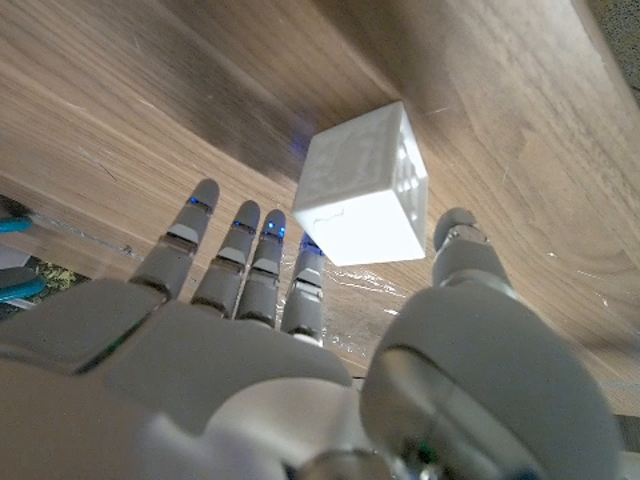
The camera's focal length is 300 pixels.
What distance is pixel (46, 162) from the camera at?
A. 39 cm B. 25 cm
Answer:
B. 25 cm
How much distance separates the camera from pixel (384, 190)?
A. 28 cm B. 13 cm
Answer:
B. 13 cm
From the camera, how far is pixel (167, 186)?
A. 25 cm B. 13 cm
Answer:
A. 25 cm
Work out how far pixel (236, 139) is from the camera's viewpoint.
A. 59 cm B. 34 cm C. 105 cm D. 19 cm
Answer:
D. 19 cm
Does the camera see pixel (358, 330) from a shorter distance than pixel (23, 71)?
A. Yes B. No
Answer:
B. No
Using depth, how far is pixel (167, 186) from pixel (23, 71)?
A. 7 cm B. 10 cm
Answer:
B. 10 cm
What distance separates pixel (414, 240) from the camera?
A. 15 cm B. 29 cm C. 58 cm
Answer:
A. 15 cm
